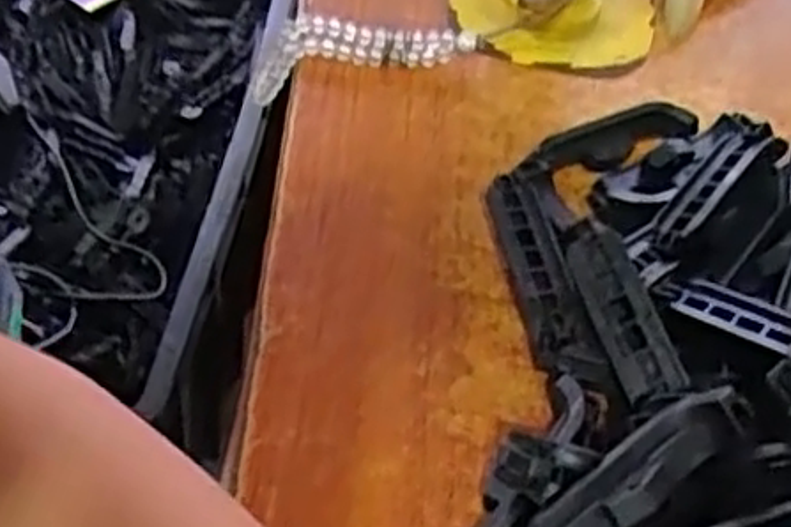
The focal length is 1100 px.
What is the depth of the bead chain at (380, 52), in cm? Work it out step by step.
Edge pixels: (252, 93), (480, 39)
Real span ≈ 10.0 cm
Apparent span = √((480 − 252)² + (93 − 39)²) = 234 px
Distance = focal length × real span / apparent span = 1100 × 10.0 / 234 = 47.0 cm
